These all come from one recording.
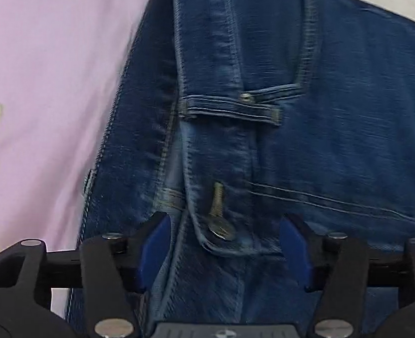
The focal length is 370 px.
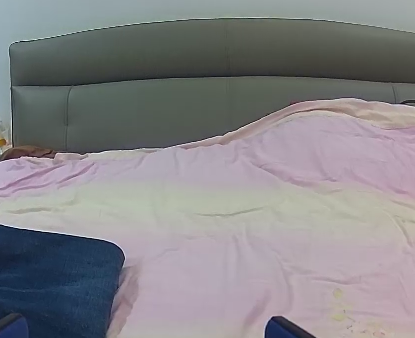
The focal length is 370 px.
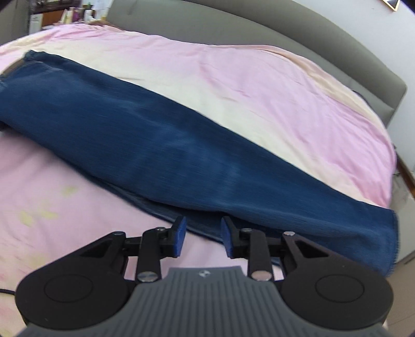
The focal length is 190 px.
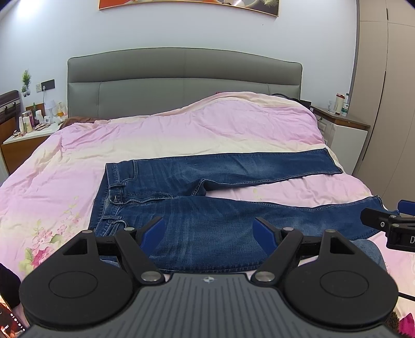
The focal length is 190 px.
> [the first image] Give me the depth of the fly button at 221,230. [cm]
17.7
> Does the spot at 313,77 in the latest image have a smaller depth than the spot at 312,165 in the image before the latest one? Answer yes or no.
No.
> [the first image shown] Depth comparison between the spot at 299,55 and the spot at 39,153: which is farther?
spot at 299,55
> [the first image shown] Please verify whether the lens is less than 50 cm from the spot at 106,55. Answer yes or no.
Yes.
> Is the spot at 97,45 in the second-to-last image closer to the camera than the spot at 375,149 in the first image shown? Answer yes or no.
No.
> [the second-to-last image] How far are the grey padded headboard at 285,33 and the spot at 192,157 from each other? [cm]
93.4
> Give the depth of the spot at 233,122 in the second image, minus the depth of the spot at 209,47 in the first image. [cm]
110.5
